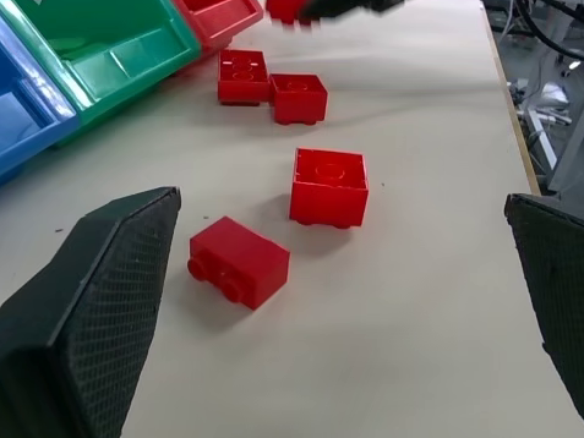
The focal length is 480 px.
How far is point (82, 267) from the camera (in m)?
0.065
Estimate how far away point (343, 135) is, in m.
0.296
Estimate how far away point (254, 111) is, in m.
0.311
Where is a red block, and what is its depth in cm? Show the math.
Pixel: (235, 259)
Edges: (191, 238), (279, 287)
Span in the image = √((279 − 191)² + (287 − 238)²) = 101 px
Physical span ≈ 3.7 cm
Distance from the camera = focal length × physical span ÷ span in the image = 480 × 3.7 ÷ 101 = 17.6 cm
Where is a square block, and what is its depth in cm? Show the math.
Pixel: (299, 102)
Edges: (272, 99), (327, 99)
Span in the image = 327 − 272 = 55 px
Physical span ≈ 3.4 cm
Distance from the camera = focal length × physical span ÷ span in the image = 480 × 3.4 ÷ 55 = 29.7 cm
